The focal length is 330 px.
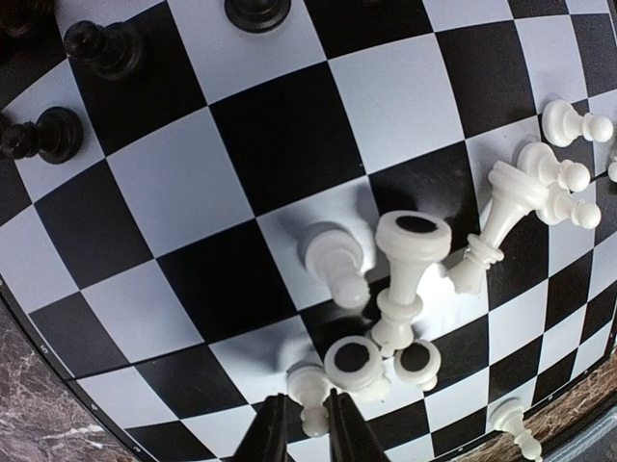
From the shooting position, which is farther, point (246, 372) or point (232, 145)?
point (246, 372)

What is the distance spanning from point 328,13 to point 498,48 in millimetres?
52

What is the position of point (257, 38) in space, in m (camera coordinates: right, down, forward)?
(-0.010, -0.047, 0.071)

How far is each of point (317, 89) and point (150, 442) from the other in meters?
0.153

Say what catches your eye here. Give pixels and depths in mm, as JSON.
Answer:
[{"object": "small cream-white plastic pawn", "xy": [307, 383], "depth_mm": 98}]

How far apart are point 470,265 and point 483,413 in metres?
0.100

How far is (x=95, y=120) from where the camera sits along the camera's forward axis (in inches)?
2.88

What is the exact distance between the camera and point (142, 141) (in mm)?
77

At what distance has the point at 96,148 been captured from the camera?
0.248 feet

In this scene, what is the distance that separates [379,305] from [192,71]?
0.080 meters

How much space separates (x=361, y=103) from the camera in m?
0.079

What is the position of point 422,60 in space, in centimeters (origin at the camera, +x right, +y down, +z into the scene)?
(3.3, -4.6, 7.6)

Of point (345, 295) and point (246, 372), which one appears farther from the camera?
point (246, 372)

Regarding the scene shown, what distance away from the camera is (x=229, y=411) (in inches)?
4.37

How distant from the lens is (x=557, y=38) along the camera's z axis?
7.4 centimetres

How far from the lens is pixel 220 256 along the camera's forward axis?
8.9 cm

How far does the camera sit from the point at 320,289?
96mm
